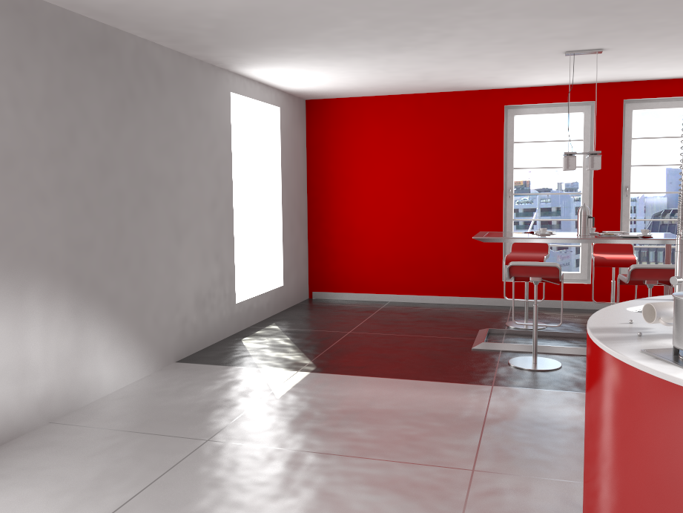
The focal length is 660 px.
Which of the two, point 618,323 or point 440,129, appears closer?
point 618,323

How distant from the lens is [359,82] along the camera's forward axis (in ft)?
23.6

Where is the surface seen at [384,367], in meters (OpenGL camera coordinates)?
(0.35, -0.89, -5.32)

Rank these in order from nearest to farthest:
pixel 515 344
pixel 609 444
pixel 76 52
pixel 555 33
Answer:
pixel 609 444, pixel 76 52, pixel 555 33, pixel 515 344

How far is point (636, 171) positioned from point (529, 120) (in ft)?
4.38

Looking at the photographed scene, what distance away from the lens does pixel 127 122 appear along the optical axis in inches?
190

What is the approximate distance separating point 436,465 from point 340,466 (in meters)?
0.50

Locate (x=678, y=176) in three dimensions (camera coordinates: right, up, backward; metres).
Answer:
(3.80, 0.90, -7.48)

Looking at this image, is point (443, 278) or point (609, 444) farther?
point (443, 278)

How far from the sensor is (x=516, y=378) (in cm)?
498

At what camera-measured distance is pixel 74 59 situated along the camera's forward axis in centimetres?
425

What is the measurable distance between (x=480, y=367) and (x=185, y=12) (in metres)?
3.43

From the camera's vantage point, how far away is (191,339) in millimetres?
5790

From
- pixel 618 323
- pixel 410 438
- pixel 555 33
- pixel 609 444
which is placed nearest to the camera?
pixel 609 444

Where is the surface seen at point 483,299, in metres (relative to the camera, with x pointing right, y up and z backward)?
(1.74, -0.53, -8.10)

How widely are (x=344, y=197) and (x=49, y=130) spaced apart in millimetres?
4814

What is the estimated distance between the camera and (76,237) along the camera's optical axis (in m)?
4.30

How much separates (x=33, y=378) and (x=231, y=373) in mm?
1575

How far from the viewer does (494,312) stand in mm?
7597

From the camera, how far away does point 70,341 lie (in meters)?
4.27

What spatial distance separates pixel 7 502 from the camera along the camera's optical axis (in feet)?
9.96

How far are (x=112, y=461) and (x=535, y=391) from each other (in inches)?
112

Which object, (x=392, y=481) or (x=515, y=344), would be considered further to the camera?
(x=515, y=344)
